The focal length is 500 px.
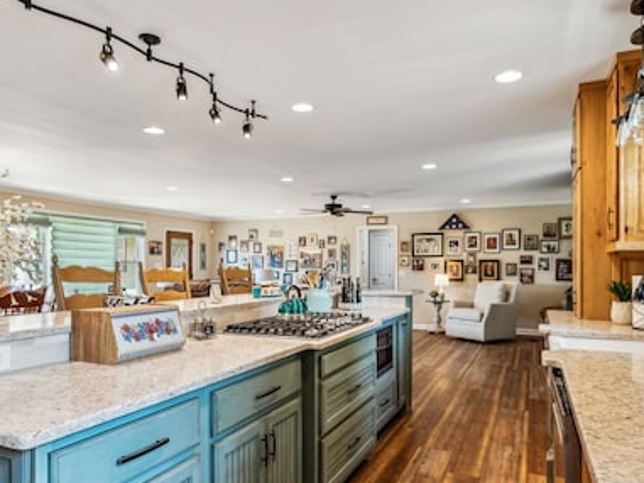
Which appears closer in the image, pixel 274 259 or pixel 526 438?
pixel 526 438

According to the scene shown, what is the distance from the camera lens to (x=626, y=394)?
54.1 inches

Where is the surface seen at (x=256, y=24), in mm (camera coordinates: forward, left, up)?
(2437, 315, 1021)

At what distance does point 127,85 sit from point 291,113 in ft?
3.84

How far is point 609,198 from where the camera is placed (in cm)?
303

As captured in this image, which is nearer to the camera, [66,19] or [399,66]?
[66,19]

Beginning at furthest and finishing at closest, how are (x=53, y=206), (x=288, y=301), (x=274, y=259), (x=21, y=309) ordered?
(x=274, y=259) > (x=53, y=206) > (x=21, y=309) > (x=288, y=301)

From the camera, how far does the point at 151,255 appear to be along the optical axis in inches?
377

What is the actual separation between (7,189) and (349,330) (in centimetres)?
629

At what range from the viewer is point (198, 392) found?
164cm

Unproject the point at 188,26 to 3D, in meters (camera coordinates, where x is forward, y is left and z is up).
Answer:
(2.44, 0.64, 1.02)

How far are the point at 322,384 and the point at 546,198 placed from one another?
282 inches

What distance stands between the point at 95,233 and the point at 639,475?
8.71 m

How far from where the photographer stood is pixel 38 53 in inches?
106

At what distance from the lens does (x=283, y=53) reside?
2.75m

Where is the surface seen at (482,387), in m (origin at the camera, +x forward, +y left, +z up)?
(5.12, -1.64, -1.51)

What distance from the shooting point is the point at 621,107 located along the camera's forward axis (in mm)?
2748

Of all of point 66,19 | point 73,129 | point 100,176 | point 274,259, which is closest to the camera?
point 66,19

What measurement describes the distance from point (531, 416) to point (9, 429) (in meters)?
4.05

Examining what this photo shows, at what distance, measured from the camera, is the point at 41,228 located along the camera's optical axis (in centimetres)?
740

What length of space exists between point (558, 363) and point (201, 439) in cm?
130

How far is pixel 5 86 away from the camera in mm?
3167

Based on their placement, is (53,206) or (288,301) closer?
(288,301)
